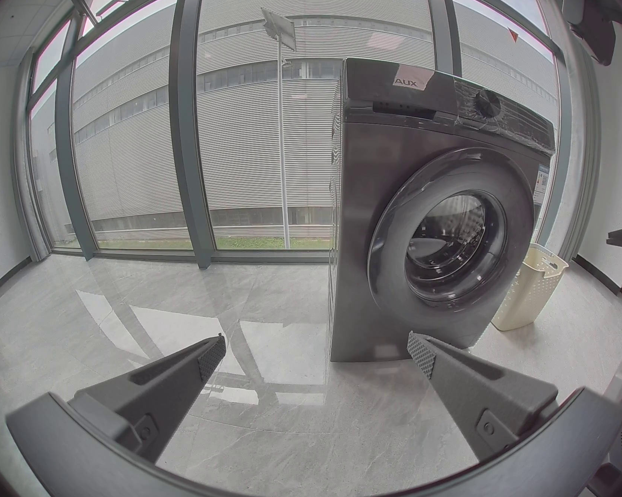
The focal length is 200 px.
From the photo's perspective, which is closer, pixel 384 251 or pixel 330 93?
pixel 384 251

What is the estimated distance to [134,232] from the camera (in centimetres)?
126.1

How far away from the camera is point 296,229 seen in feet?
4.054

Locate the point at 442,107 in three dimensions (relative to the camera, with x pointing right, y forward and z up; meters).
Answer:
(0.239, 0.258, 0.253)

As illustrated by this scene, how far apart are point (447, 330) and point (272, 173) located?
1.117 m

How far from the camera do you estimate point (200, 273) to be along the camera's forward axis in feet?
3.772

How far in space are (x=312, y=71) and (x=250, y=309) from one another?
1.268 meters

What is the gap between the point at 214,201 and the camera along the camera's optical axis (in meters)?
1.152

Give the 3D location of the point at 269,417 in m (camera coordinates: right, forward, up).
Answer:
(-0.124, 0.468, -0.505)

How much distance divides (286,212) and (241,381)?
36.12 inches

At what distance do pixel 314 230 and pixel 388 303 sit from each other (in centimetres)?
85.0

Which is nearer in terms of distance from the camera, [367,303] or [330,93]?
[367,303]

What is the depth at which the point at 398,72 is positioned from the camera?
0.801 feet

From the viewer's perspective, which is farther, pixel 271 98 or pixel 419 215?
pixel 271 98

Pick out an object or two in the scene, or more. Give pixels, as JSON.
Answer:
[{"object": "machine", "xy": [439, 208]}]

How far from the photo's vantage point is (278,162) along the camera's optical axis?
1.044 meters

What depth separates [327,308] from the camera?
0.894 meters

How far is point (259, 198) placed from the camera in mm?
1143
